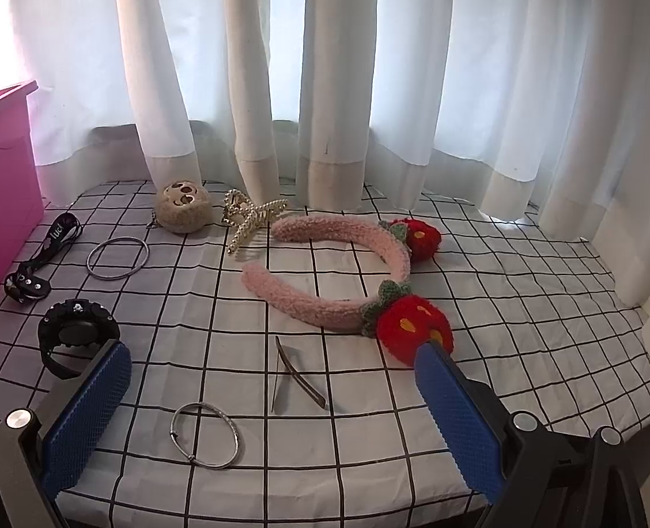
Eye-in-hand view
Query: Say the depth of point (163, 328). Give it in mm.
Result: 273
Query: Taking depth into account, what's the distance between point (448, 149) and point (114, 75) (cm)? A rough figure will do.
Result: 49
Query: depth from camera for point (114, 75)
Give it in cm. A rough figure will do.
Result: 38
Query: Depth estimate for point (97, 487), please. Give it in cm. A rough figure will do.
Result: 16
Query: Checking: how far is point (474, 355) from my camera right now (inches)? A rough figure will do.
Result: 12
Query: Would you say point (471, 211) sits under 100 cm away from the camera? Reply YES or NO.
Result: YES
